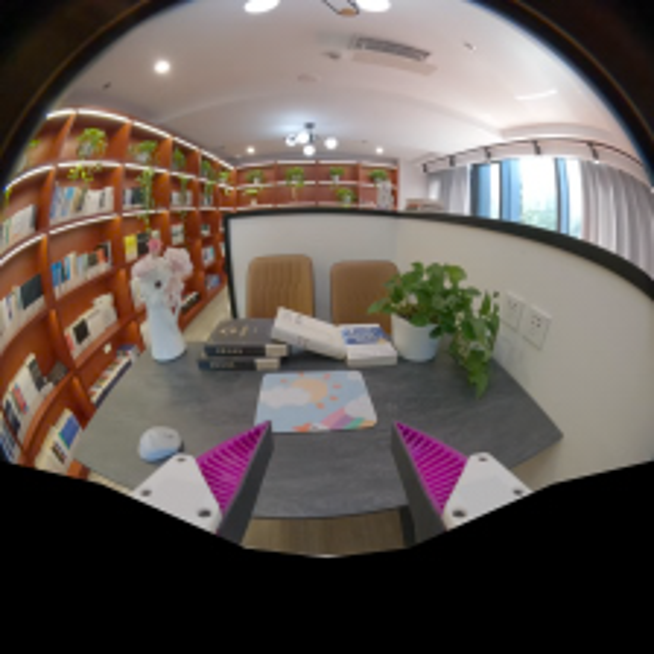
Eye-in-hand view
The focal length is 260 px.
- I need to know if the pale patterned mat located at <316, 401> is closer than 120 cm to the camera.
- Yes
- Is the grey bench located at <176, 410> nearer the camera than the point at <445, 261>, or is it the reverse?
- The grey bench located at <176, 410>
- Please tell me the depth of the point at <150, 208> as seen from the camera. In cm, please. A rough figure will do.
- 176 cm
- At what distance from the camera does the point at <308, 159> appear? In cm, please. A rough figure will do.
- 401 cm
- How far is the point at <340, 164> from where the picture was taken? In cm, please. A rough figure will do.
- 412 cm
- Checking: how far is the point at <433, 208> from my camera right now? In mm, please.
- 1230 mm
